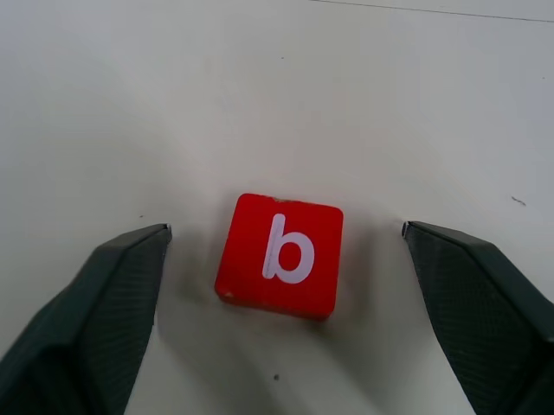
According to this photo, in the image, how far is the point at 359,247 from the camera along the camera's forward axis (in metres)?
0.10

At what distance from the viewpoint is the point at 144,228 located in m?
0.08

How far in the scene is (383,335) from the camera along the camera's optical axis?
0.09 m

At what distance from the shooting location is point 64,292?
0.06 meters

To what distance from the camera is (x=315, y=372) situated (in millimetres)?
89

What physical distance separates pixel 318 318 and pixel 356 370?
0.02 meters

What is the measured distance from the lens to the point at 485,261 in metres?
0.07

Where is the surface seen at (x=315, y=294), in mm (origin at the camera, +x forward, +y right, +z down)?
(86, 11, 22)

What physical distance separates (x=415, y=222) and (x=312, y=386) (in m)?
0.05

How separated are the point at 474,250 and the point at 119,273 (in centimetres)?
7.2

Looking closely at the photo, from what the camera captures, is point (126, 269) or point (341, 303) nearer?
point (126, 269)

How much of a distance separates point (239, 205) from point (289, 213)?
0.01m

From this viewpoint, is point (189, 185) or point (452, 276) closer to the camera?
point (452, 276)

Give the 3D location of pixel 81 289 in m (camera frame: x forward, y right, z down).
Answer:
(0.061, -0.034, 0.015)

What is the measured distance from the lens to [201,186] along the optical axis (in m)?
0.11

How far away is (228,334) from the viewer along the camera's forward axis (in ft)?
0.31

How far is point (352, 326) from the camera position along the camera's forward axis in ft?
0.31

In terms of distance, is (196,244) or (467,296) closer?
(467,296)

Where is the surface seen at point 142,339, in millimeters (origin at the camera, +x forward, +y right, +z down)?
(77, -29, 30)

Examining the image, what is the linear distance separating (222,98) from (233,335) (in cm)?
8.7

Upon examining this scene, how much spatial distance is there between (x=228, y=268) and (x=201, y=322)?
0.02 metres
